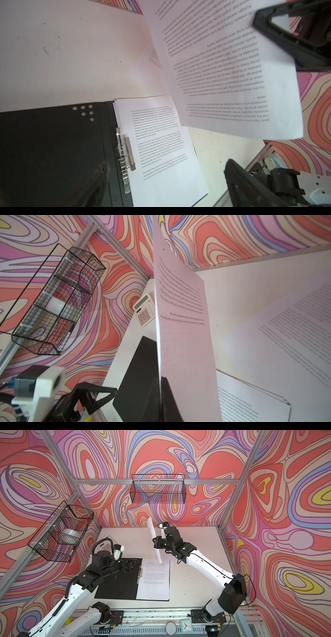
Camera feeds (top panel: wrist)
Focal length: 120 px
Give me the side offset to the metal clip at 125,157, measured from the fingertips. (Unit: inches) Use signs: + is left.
3.7
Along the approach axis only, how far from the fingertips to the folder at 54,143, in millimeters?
107
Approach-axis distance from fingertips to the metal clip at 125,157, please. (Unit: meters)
0.129
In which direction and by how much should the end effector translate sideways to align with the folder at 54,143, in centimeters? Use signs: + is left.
21.5
